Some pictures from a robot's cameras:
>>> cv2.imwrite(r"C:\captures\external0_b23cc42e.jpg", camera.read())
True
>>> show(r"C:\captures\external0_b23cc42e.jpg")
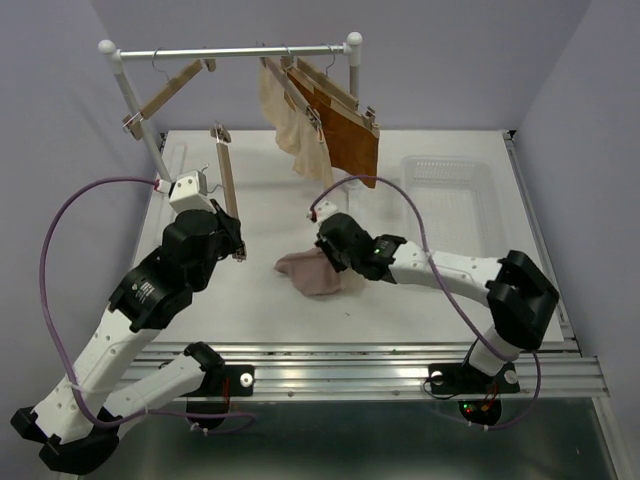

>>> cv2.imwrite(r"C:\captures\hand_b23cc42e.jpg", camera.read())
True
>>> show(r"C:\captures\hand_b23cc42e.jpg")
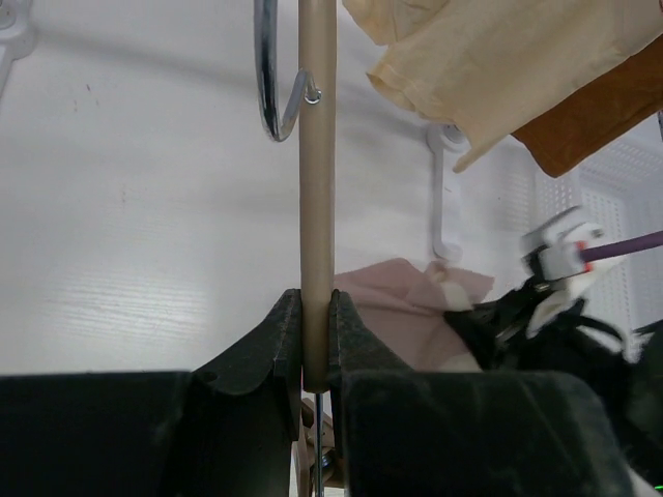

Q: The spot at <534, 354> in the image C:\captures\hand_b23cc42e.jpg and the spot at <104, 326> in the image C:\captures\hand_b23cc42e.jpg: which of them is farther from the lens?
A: The spot at <104, 326> in the image C:\captures\hand_b23cc42e.jpg lies farther out.
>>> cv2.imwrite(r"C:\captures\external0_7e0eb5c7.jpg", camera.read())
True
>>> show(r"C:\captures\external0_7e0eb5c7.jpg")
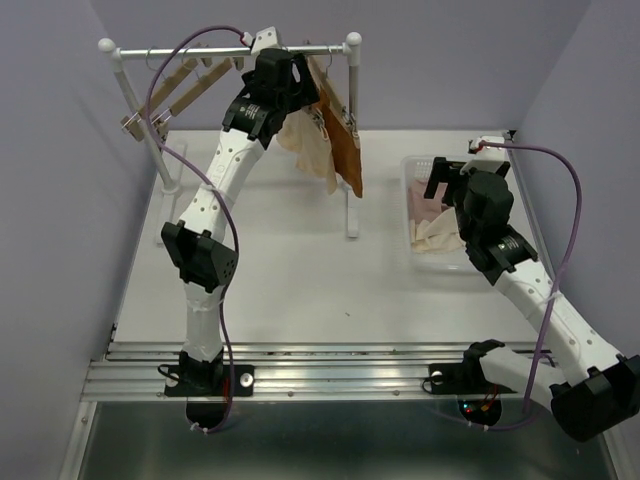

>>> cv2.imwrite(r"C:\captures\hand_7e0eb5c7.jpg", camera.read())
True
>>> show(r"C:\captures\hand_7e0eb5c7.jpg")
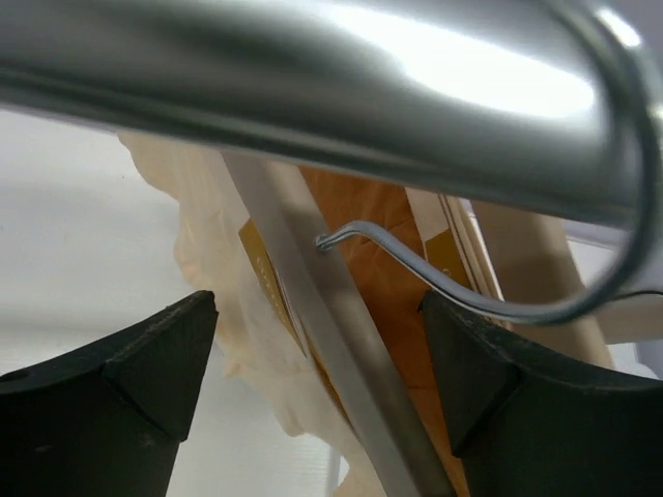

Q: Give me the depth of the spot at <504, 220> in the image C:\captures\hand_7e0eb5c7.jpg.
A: The camera is 144 mm from the spot at <504, 220> in the image C:\captures\hand_7e0eb5c7.jpg.
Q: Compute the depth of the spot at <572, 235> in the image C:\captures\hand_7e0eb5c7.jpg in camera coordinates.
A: It's roughly 677 mm from the lens.
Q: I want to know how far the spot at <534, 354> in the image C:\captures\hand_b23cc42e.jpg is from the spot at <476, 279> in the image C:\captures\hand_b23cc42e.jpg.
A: Estimated: 241 mm.
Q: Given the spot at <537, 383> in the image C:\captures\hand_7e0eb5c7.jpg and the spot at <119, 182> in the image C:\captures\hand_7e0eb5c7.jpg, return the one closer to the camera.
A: Pretty sure it's the spot at <537, 383> in the image C:\captures\hand_7e0eb5c7.jpg.
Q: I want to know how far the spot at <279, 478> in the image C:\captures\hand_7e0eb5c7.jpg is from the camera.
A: That's 435 mm.
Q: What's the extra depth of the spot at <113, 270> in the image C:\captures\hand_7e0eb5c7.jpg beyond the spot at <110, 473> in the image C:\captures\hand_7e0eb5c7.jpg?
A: By about 356 mm.
